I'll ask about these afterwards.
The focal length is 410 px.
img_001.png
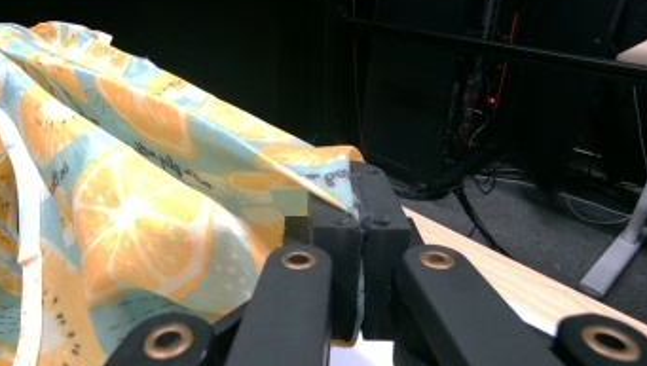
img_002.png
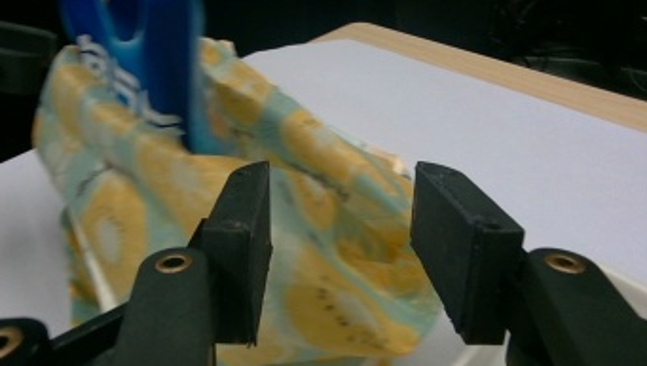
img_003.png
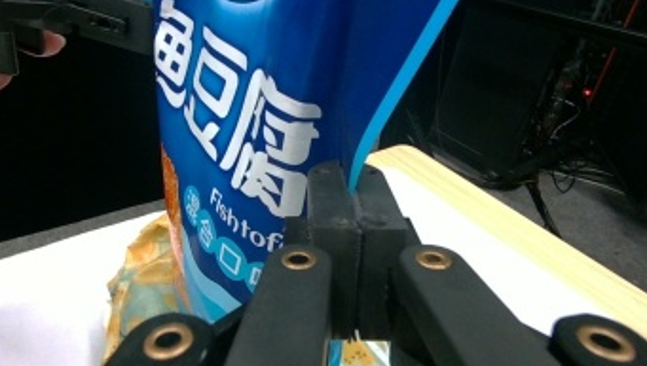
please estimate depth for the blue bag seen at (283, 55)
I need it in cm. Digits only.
10
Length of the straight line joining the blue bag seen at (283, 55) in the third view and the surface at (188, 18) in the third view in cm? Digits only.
7
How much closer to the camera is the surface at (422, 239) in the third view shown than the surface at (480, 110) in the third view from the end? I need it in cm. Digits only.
141
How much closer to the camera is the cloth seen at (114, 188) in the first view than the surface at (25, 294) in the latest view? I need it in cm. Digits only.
27
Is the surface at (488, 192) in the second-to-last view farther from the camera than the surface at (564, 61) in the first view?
No.
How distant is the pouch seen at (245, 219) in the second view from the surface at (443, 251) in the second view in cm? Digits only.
4
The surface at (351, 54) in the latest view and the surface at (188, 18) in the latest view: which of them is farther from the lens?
surface at (188, 18) in the latest view
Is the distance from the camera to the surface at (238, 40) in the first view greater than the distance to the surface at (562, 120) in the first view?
No.
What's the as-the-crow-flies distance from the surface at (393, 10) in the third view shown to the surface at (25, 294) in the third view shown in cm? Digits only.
44
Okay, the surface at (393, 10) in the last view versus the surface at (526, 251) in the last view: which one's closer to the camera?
surface at (393, 10) in the last view
